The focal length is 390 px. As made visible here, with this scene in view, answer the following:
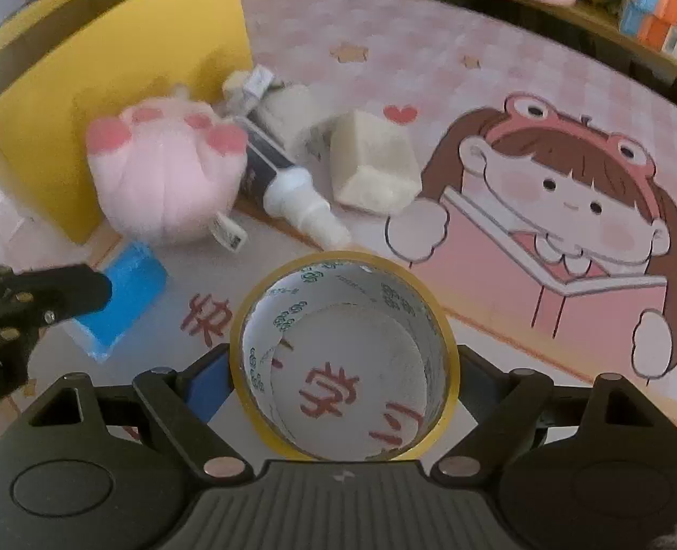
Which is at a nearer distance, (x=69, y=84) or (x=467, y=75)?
(x=69, y=84)

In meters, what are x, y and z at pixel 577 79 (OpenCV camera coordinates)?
(0.236, -0.189, 0.307)

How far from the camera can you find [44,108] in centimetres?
16.5

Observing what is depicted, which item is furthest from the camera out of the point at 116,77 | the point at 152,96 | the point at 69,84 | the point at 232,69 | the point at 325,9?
the point at 325,9

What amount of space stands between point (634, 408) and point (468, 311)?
0.435 ft

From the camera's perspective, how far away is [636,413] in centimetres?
6.6

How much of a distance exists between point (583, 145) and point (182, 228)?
29.1cm

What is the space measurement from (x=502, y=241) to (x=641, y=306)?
0.101 meters

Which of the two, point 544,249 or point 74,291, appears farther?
point 544,249

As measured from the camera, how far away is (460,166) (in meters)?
0.249

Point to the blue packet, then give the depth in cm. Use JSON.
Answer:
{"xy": [132, 293], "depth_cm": 18.4}

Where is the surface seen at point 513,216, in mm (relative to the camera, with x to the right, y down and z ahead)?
(108, -35, 228)

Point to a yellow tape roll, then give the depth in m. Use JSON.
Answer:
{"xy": [332, 285], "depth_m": 0.158}

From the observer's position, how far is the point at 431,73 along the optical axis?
0.306m

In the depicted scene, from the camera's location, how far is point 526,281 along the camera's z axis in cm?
20.5

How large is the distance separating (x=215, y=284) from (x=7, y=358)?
0.132 metres

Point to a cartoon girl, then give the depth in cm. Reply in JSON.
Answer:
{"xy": [569, 200], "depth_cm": 23.3}

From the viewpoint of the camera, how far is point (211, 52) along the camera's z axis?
264 mm

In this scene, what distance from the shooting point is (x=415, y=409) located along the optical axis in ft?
0.579

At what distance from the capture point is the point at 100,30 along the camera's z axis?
0.563ft
